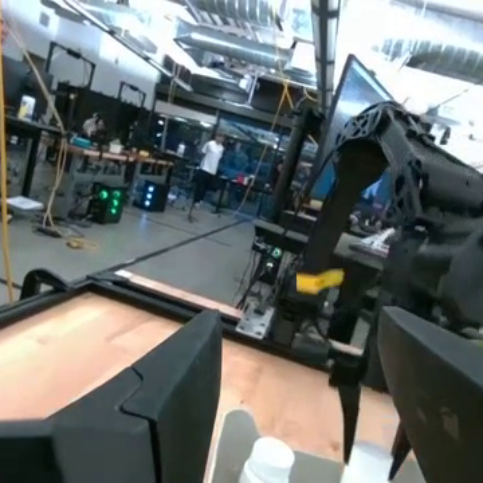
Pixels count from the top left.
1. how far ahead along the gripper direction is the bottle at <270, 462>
17.9 centimeters
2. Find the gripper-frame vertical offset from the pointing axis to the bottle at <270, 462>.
down by 23.5 centimeters
